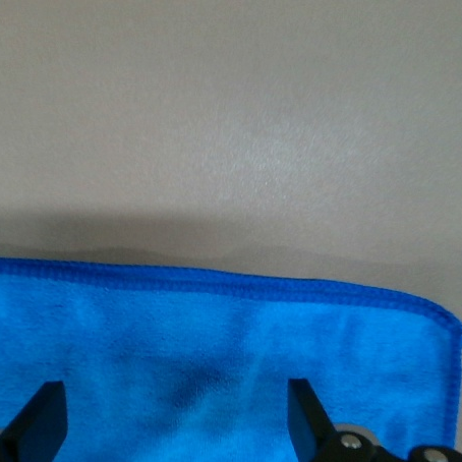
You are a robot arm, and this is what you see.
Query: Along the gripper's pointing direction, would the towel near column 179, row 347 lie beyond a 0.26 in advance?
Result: yes
